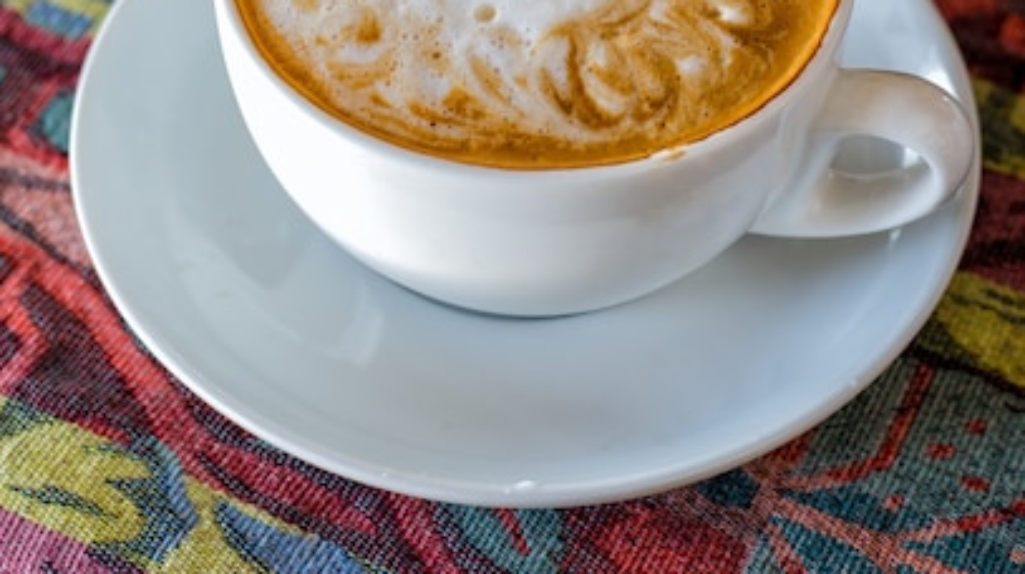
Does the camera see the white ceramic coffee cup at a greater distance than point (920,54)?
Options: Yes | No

No

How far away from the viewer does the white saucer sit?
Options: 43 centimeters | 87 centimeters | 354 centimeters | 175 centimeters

43 centimeters

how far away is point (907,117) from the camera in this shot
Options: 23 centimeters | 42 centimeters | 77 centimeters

42 centimeters

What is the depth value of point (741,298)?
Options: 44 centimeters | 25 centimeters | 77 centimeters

44 centimeters

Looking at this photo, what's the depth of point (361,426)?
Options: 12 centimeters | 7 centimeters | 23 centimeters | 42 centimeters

42 centimeters

